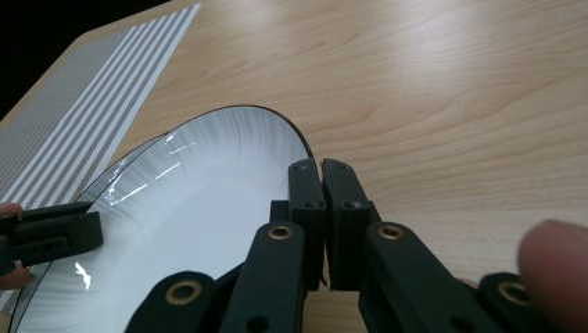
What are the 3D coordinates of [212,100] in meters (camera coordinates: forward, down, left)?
(0.300, -0.065, 0.080)

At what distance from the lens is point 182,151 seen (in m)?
0.204

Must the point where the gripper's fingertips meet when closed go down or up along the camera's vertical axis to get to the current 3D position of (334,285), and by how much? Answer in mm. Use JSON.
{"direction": "down", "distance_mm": 26}

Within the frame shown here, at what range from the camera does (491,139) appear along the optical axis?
6.83 inches

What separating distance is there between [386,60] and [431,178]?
11.5cm

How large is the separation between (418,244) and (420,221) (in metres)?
0.104

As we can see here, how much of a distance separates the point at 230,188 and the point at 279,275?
0.433 ft

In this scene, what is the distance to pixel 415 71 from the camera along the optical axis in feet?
0.738

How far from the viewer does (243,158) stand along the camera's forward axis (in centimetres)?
18.6

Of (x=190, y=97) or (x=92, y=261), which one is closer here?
(x=92, y=261)

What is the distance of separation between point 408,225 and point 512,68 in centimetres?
13.0

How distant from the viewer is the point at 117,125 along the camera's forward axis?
340mm

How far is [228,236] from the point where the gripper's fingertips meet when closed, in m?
0.082

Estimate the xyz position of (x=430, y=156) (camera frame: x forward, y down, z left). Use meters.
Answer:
(0.181, -0.006, -0.083)

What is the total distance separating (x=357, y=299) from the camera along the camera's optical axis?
15.2 cm

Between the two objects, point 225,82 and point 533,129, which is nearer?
point 533,129

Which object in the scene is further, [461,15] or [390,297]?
[461,15]

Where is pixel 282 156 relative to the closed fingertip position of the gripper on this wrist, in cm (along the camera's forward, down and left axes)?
(5.5, -1.2, 1.5)

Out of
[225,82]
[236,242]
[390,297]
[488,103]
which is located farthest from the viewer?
[225,82]

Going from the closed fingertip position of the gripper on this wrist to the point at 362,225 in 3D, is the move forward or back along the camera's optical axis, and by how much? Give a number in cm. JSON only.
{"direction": "back", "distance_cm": 3.4}

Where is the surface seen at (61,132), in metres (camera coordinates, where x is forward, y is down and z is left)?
(0.384, -0.043, 0.298)

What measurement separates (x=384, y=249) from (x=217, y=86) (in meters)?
0.283

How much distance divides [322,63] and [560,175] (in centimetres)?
18.8

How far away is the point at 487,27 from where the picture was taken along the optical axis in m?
0.224

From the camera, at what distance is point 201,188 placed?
195mm

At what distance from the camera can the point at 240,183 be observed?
182mm

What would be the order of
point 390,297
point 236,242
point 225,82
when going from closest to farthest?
1. point 390,297
2. point 236,242
3. point 225,82
